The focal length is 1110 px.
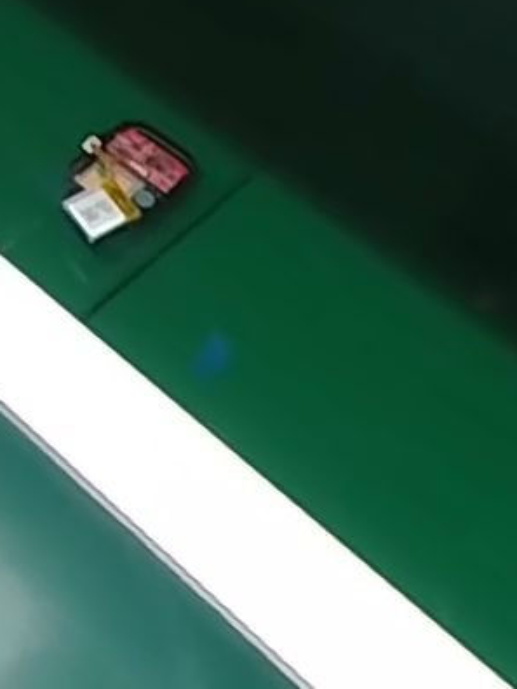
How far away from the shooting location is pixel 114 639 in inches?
25.19

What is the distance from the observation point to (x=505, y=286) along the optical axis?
109.7cm

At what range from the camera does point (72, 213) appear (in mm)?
378

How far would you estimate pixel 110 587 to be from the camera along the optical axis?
24.69 inches
